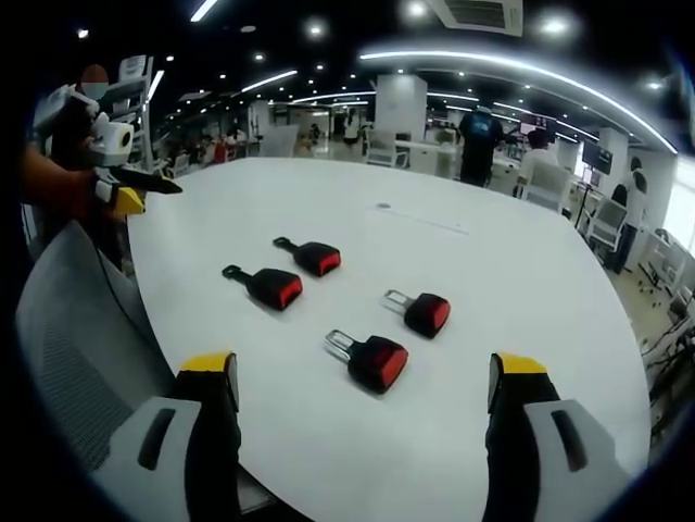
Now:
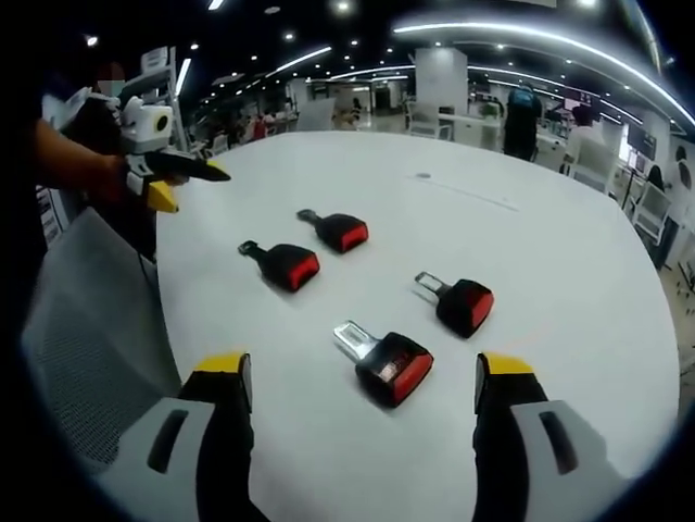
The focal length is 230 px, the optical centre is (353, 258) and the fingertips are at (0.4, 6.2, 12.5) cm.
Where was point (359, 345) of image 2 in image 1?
[346, 348]
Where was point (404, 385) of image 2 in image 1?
[389, 375]
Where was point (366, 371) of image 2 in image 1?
[357, 365]
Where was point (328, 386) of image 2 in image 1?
[323, 382]
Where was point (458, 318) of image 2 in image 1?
[423, 323]
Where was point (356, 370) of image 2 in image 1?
[348, 367]
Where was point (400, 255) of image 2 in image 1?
[369, 276]
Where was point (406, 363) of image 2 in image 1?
[389, 358]
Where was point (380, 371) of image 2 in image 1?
[368, 364]
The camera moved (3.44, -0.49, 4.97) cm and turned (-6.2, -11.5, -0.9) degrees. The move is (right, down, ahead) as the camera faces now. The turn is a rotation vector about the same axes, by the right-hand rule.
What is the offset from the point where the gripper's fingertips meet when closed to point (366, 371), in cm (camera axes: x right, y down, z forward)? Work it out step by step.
Same point in image 1: (357, 365)
Lens distortion: small
Without the rotation = (357, 365) rotated by (6.2, 11.5, 0.9) degrees = (401, 338)
Disparity in x = 401 − 366 = 35 px
Pixels from centre = 401 − 353 = 48 px
Depth = (focal length × move right − pixels from centre × move ahead) ÷ disparity = (230 × 3.44 − 48 × 4.97) ÷ 35 = (791.2 − 238.56) ÷ 35 = 552.64 ÷ 35 = 15.8 cm
Right of the camera ≈ 1.0 cm
Down from the camera ≈ 8.4 cm
From the fingertips = (right, down, depth) − fingertips = (1.0, 8.4, 15.8) − (0.4, 6.2, 12.5) = (0.6, 2.2, 3.3) cm
Would closing now pinch that exact spot? no
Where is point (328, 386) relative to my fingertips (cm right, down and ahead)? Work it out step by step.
Same point in image 1: (323, 382)
Lens distortion: large, but it has little effect on this depth
Without the rotation = (323, 382) rotated by (6.2, 11.5, 0.9) degrees = (368, 351)
Disparity in x = 368 − 328 = 40 px
Pixels from centre = 368 − 353 = 15 px
Depth = (focal length × move right − pixels from centre × move ahead) ÷ disparity = (230 × 3.44 − 15 × 4.97) ÷ 40 = (791.2 − 74.55) ÷ 40 = 716.65 ÷ 40 = 17.9 cm
Right of the camera ≈ -2.2 cm
Down from the camera ≈ 11.2 cm
From the fingertips = (right, down, depth) − fingertips = (-2.2, 11.2, 17.9) − (0.4, 6.2, 12.5) = (-2.6, 5.0, 5.4) cm
Would closing now pinch that exact spot? no
